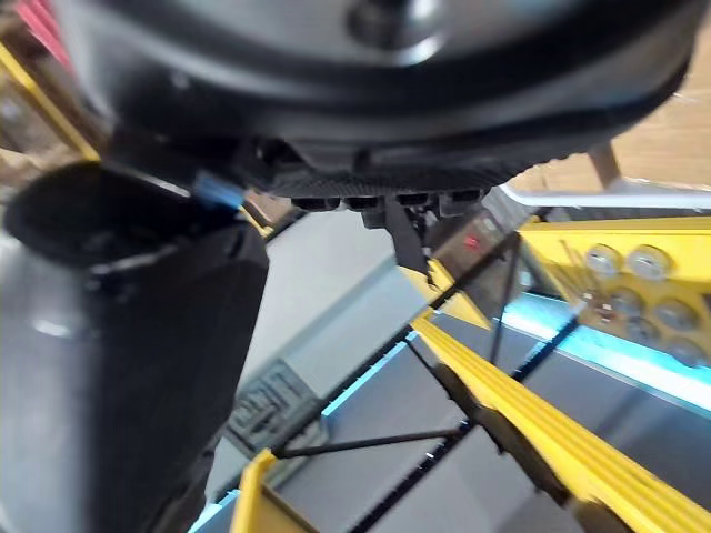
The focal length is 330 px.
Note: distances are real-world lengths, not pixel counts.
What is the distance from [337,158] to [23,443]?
0.06 metres

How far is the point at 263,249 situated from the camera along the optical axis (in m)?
0.08

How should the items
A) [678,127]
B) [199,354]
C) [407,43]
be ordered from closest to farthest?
[407,43], [199,354], [678,127]

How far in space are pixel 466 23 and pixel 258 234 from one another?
0.173ft

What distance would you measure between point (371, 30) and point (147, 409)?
0.06 metres

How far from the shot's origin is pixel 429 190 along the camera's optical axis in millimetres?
77

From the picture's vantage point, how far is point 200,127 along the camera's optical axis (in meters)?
0.05

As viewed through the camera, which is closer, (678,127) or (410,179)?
(410,179)

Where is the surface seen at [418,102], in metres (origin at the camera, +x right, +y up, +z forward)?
(0.008, 0.024, 0.047)

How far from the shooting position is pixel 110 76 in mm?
46

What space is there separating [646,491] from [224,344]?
1.686ft

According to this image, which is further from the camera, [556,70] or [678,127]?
[678,127]

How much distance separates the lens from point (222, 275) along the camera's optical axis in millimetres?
62

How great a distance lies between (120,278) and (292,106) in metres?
0.03

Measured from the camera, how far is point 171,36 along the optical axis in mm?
41

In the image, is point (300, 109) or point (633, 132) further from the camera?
point (633, 132)

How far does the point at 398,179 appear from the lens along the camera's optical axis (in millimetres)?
69

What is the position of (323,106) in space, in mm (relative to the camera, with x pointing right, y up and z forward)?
(-6, 23, 47)

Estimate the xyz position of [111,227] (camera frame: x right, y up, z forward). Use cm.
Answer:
(-3.5, 0.6, 4.6)

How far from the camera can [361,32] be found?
0.134ft

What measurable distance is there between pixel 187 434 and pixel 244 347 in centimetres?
2.1

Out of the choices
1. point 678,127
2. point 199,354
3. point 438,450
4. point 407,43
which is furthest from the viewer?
point 438,450

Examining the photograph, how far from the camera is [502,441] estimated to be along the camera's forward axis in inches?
28.88
